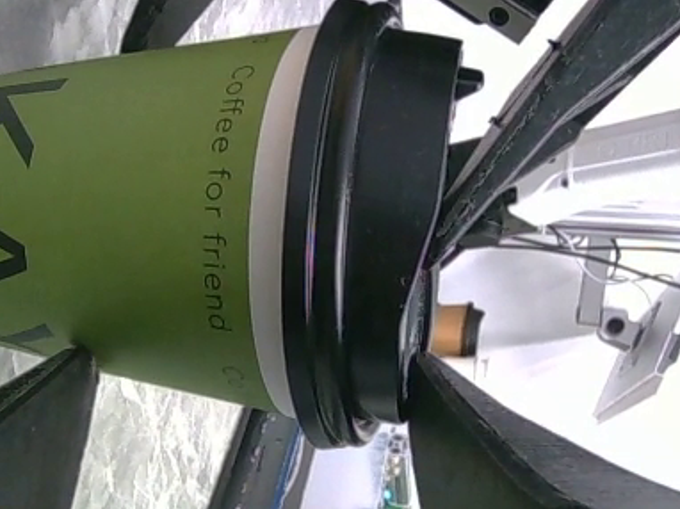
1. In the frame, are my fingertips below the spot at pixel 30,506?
no
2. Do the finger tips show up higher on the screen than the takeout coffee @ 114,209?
no
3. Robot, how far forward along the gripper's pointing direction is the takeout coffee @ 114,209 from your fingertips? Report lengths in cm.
0.7 cm
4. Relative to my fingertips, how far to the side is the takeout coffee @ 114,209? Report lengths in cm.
2.2 cm to the left
